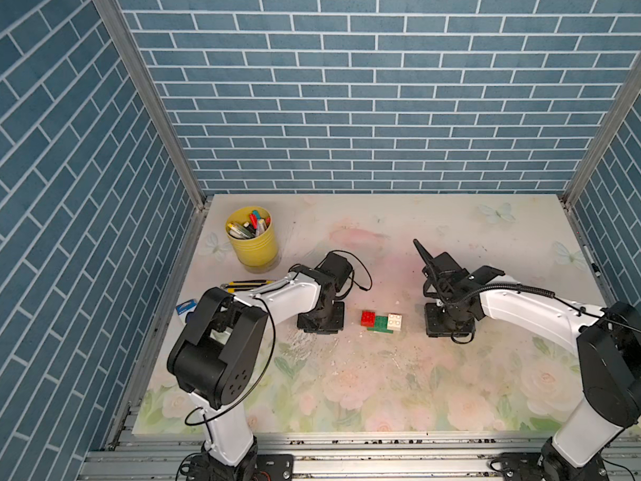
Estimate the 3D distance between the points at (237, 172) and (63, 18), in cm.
54.4
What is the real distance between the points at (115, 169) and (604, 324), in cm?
97.6
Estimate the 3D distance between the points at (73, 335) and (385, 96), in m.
0.85
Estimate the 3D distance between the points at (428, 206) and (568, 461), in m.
0.76
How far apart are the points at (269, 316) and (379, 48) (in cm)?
67.9
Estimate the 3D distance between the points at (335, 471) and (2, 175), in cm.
76.0
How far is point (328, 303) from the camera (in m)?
0.75
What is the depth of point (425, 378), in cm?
87.8
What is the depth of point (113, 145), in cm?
86.2
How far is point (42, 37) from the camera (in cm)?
67.0
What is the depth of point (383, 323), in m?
0.94
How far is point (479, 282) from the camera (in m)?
0.66
